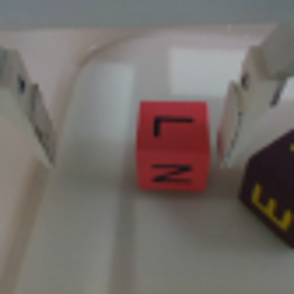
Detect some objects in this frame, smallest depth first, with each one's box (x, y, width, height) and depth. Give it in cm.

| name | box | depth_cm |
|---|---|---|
| dark purple letter cube | [242, 130, 52, 118] | 16.5 |
| red letter cube | [136, 102, 74, 90] | 17.3 |
| white plastic tray | [14, 24, 280, 270] | 18.5 |

